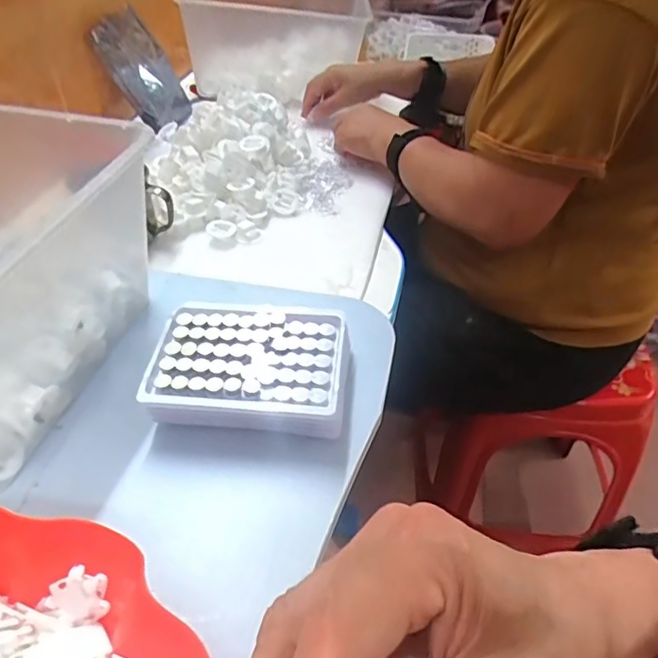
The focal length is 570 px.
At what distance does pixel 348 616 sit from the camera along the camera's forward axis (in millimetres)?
161

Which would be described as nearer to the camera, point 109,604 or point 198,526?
point 109,604

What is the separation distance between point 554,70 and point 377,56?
1.029 m

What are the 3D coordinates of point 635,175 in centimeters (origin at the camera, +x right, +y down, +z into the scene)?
(31.5, -15.8, 59.2)

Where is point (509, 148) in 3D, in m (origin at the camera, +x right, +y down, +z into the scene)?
(0.164, -0.164, 0.525)

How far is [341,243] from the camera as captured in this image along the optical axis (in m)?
0.656

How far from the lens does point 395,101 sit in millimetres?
890

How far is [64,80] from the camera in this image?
0.766 m

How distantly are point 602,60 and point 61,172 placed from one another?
1.690 ft

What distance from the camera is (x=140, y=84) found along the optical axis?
0.833 m

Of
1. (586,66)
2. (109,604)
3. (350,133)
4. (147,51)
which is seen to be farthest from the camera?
(147,51)

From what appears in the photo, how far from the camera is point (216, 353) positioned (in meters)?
0.395

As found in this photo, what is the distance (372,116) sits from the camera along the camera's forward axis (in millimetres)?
725

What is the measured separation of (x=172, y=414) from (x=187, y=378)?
2.6 centimetres

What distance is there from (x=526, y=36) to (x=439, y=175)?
0.148 meters

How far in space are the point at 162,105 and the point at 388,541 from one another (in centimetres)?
83.5

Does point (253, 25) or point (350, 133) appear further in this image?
point (253, 25)

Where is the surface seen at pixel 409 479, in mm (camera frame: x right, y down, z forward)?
(147, 274, 1037)

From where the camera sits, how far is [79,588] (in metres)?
0.265

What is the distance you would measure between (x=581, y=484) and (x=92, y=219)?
45.70 inches

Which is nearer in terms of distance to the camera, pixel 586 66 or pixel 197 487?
pixel 197 487

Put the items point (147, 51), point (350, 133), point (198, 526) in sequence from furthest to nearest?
1. point (147, 51)
2. point (350, 133)
3. point (198, 526)

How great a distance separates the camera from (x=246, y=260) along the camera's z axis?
62.1 centimetres
